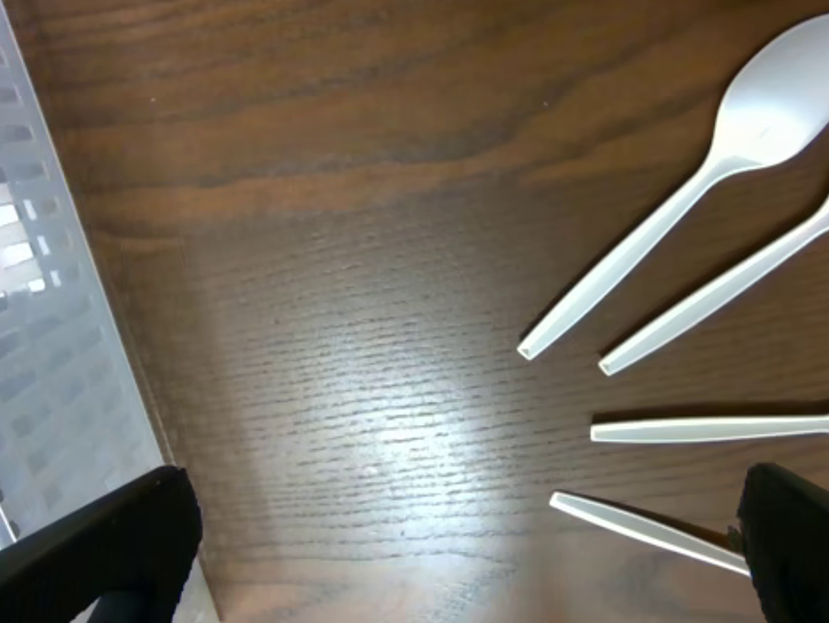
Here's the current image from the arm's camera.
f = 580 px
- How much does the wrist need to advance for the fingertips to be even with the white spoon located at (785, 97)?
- Along where the gripper points, the separation between its tips and the white spoon located at (785, 97) is 0.14 metres.
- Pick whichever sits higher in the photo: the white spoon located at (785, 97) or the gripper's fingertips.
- In the photo, the white spoon located at (785, 97) appears higher than the gripper's fingertips.
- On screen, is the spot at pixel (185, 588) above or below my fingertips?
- The spot at pixel (185, 588) appears below the fingertips in the image.
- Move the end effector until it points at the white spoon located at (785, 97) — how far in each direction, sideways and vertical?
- The alignment correction needed for the white spoon located at (785, 97) in the end effector's frame is 0.11 metres to the right and 0.05 metres up.
